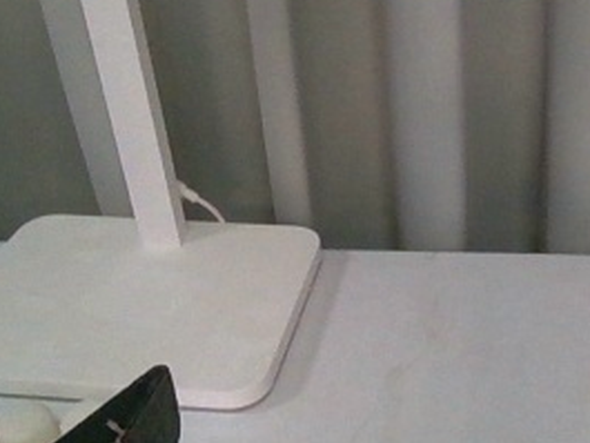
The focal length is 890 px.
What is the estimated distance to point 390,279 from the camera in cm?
58.7

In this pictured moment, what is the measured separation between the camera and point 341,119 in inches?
25.06

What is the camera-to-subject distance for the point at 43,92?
687 millimetres

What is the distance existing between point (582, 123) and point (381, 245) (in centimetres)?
19.6

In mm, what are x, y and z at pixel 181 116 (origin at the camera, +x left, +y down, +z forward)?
(80, -77, 670)

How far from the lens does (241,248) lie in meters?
0.601

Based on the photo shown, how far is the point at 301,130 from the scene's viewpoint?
627 mm

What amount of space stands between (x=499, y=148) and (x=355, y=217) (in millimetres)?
128

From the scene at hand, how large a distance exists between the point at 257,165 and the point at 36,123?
0.169m

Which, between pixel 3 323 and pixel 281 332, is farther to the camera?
pixel 3 323

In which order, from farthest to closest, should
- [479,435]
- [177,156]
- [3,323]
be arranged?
1. [177,156]
2. [3,323]
3. [479,435]

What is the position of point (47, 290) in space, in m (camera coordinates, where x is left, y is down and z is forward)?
(0.150, 0.042, 0.586)

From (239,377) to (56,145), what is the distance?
302 mm

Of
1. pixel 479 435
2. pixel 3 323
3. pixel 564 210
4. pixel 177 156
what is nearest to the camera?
pixel 479 435

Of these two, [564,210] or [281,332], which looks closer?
[281,332]

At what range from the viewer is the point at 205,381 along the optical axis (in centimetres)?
49.1

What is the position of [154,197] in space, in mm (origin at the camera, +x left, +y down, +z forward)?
(86, -16, 585)

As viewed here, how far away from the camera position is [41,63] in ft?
2.206

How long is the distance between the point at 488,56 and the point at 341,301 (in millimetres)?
189

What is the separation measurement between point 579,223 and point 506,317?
4.56 inches

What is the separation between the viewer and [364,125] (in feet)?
2.090

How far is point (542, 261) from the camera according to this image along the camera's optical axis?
586 mm

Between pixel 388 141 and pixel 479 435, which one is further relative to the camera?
pixel 388 141
